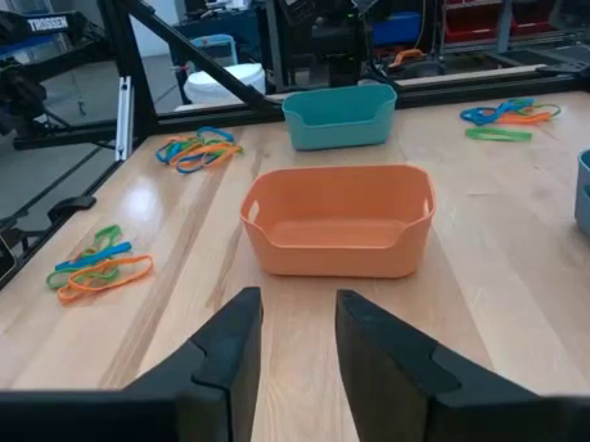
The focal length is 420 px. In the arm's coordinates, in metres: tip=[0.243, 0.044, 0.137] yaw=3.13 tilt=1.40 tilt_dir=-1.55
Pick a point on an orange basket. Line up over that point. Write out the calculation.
Orange basket: at (338, 225)
Going straight down, the gripper lands: below the image
Gap right in the image ≈ 0.037 m
Gap up in the image ≈ 0.270 m
Image right, in the arm's axes = (cos(yaw), sin(yaw)) = (cos(3.13), sin(3.13)) = (-1.000, 0.012)
Image up, in the arm's axes = (-sin(yaw), cos(yaw)) = (-0.012, -1.000)
Move = gap right * image right + gap up * image up = 0.037 * (-1.000, 0.012) + 0.270 * (-0.012, -1.000) = (-0.040, -0.270) m
Target = tip + move = (0.243, 0.044) + (-0.040, -0.270) = (0.203, -0.226) m
Distance to move = sqrt((-0.040)^2 + (-0.270)^2) = 0.273 m
Already lined up (within 0.02 m)? 0.273 >= 0.02, so no
